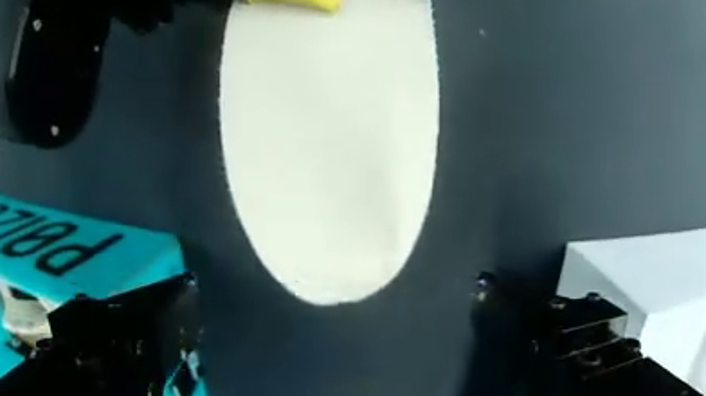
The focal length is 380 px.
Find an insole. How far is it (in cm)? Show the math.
Position in the image: (334, 65)
Opposite edges: (222, 46), (434, 46)
Apparent size = 434 - 222 = 212 px
Physical size ~ 8.1 cm
Distance = focal length * physical size / apparent size = 380 * 8.1 / 212 = 14.5 cm
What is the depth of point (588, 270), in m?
0.273
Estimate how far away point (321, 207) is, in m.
0.141
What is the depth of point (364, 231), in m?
0.141
